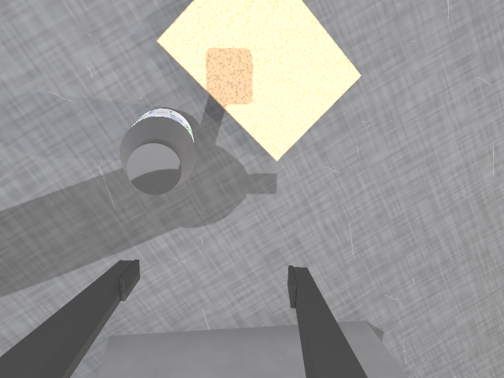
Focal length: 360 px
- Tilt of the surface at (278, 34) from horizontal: 0°
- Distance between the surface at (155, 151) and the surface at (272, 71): 15cm
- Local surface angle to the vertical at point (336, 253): 90°
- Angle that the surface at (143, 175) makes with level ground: 0°
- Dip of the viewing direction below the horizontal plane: 70°
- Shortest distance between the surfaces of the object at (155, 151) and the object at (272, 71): 3cm
